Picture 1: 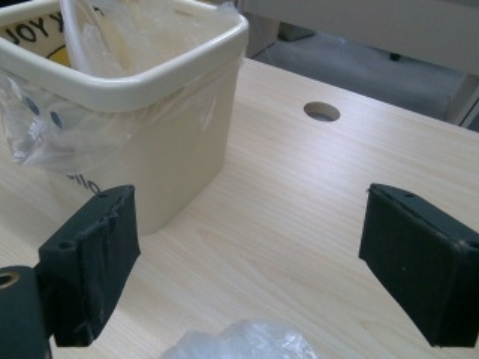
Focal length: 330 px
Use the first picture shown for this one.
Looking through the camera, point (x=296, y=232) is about 29.8 cm away.
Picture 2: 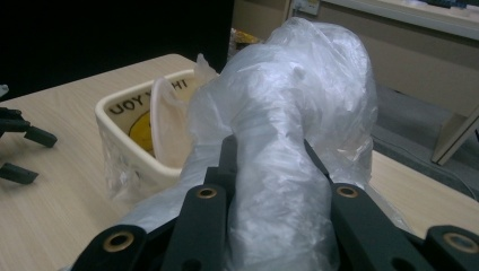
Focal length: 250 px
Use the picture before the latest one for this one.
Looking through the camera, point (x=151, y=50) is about 33.3 cm away.
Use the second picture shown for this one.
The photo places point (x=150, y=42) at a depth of 128.1 cm.
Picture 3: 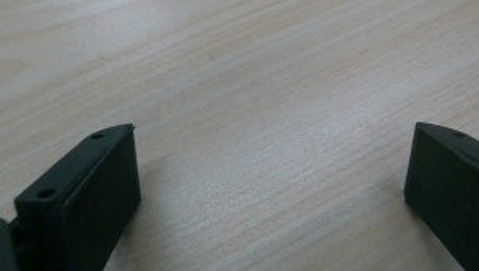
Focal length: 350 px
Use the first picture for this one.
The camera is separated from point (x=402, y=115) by 46.7 cm.
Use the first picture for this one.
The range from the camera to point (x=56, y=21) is 26.6 cm.
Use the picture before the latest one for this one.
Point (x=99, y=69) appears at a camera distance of 114.6 cm.
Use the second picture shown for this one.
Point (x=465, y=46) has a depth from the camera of 115.4 cm.
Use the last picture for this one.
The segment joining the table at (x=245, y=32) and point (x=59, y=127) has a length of 7.7 cm.
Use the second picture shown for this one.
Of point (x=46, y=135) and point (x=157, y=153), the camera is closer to point (x=157, y=153).
